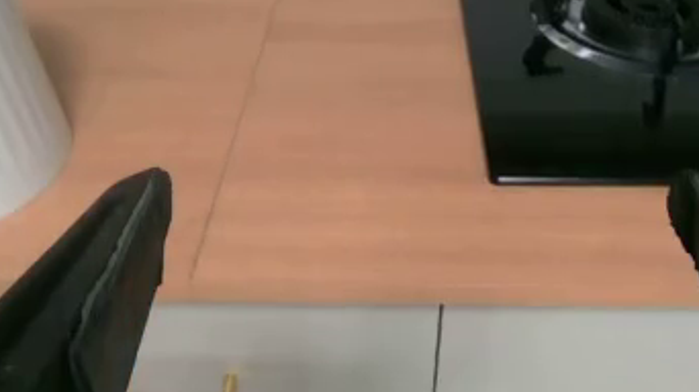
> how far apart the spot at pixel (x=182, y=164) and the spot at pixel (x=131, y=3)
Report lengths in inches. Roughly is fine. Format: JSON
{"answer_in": 11}
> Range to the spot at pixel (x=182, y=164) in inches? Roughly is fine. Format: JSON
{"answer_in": 20}
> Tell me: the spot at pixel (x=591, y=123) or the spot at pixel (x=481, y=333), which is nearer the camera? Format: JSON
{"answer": "spot at pixel (x=481, y=333)"}
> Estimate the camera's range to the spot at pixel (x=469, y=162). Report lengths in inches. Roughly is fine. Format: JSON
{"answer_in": 19}
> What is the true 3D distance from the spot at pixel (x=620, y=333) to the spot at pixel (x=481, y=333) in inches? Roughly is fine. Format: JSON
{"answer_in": 4}
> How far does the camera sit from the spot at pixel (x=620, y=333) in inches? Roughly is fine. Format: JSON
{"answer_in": 17}
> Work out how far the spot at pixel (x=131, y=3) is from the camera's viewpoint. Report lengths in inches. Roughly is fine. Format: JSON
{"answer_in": 28}
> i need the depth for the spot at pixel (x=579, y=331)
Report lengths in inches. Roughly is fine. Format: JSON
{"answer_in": 17}
